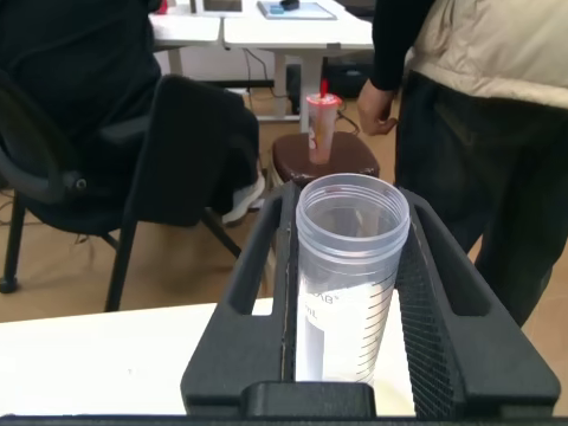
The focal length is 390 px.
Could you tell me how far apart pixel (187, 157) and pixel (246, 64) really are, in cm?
228.3
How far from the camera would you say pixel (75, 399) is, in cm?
28.5
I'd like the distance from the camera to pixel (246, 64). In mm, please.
2923
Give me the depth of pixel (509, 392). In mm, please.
76
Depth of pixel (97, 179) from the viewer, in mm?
833
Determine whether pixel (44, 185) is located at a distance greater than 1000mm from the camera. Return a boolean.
False
